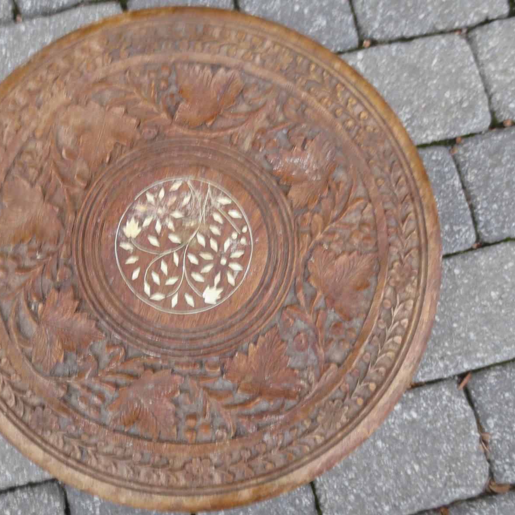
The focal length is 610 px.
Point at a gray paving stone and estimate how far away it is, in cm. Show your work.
Position in the image: (428, 85)
Opposite edges: (349, 53), (489, 120)
Size in pixels = sqrt((489 - 349)**2 + (120 - 53)**2) = 155 px
Real size ~ 14.4 cm
Depth = focal length * real size / size in pixels = 610 * 14.4 / 155 = 56.7 cm
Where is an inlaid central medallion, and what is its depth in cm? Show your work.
Position in the image: (184, 245)
Opposite edges: (135, 294), (233, 197)
Size in pixels = sqrt((233 - 135)**2 + (294 - 197)**2) = 138 px
Real size ~ 10.9 cm
Depth = focal length * real size / size in pixels = 610 * 10.9 / 138 = 48.2 cm
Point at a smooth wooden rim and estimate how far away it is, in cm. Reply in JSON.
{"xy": [209, 498], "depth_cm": 48.0}
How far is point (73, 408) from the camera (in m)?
0.48
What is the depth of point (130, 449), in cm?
48.0
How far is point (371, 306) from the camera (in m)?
0.49
